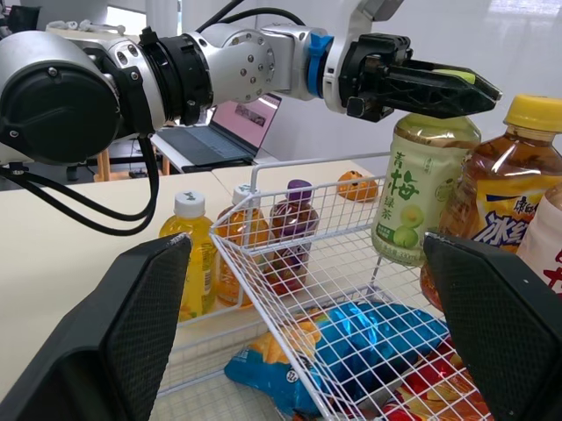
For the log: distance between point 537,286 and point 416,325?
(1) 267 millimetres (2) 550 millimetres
(1) 267 millimetres

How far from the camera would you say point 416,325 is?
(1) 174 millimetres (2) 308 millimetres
(2) 308 millimetres

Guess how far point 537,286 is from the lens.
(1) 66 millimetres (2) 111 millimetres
(1) 66 millimetres

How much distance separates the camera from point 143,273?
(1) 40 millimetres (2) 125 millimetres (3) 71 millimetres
(3) 71 millimetres

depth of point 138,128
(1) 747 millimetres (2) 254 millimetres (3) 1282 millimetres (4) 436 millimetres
(2) 254 millimetres

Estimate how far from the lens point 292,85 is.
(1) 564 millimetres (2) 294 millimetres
(2) 294 millimetres

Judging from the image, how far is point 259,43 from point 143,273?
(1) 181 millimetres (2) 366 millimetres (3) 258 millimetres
(3) 258 millimetres

